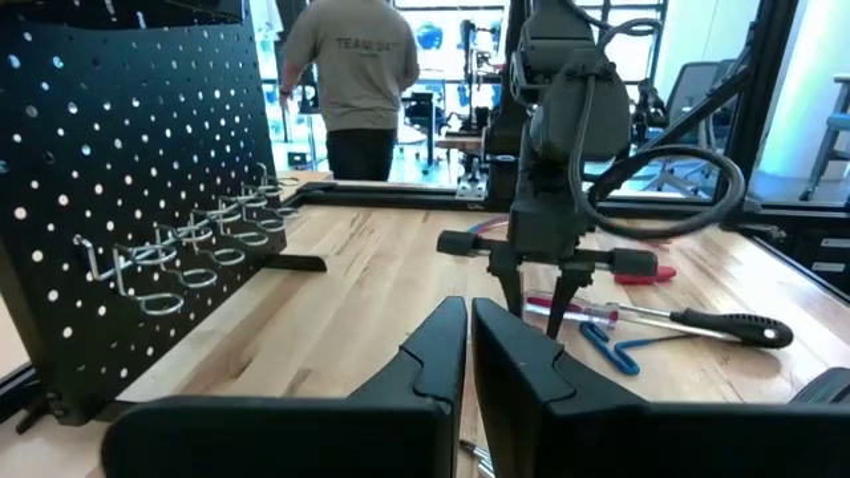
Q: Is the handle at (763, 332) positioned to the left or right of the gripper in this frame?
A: right
